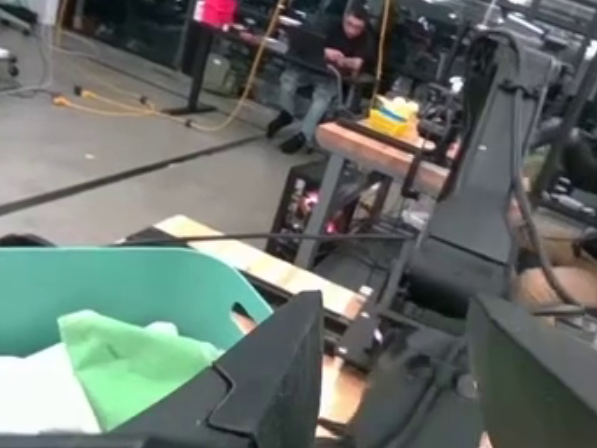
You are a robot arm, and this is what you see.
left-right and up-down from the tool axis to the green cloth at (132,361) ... Left: 0.186 m / down: 0.209 m
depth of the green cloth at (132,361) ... 0.457 m
